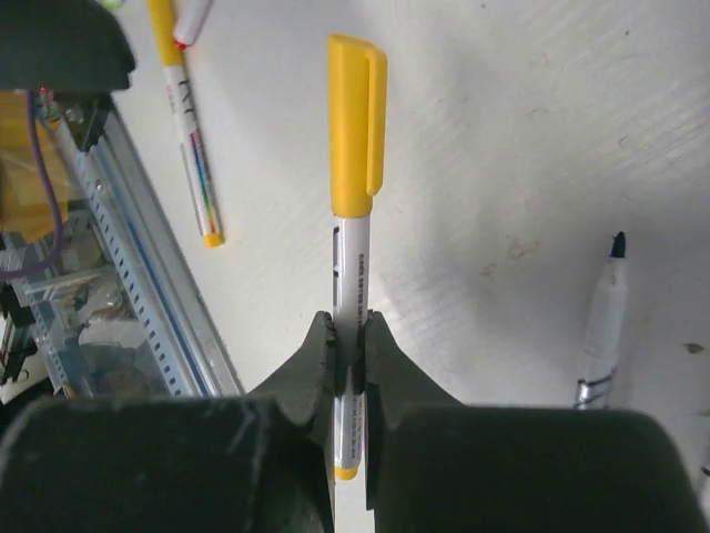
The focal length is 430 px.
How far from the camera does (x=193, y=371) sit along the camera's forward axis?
32.3 cm

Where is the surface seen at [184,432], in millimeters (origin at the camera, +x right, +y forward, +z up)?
(-13, 33, -13)

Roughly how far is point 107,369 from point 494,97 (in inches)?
19.60

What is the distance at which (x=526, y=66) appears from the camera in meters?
0.126

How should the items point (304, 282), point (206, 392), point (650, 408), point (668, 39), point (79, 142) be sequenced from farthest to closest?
point (79, 142)
point (206, 392)
point (304, 282)
point (650, 408)
point (668, 39)

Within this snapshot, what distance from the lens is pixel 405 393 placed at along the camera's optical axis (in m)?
0.079

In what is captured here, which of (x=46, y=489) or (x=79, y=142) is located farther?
(x=79, y=142)

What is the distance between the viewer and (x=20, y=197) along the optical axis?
1.829ft

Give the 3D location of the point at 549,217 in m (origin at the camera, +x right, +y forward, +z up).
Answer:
(0.059, 0.132, 0.016)

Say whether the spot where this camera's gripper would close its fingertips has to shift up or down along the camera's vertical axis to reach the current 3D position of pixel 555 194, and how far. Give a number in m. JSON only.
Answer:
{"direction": "up", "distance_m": 0.040}

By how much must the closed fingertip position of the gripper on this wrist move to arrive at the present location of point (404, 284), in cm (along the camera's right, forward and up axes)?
(2.1, 2.4, 1.2)

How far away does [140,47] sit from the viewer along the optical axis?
10.22 inches

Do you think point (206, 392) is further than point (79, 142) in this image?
No

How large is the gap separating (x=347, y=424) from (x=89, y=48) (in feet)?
0.391

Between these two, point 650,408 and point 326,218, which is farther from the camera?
point 326,218

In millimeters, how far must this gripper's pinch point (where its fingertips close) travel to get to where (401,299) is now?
34

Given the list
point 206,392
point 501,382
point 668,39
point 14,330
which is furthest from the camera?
point 14,330

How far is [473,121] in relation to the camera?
0.140m

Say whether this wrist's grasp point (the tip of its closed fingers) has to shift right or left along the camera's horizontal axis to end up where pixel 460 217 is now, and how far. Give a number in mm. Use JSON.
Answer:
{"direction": "right", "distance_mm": 38}

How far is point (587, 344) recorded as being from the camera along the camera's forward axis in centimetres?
12.7

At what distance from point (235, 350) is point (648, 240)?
226 millimetres

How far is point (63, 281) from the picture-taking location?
1.698 feet

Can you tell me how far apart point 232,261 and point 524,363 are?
0.168 metres

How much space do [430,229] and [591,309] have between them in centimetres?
6.0

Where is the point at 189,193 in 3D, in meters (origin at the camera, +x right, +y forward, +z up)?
(-0.102, 0.263, 0.046)

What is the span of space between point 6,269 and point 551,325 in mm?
822

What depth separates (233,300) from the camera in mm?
258
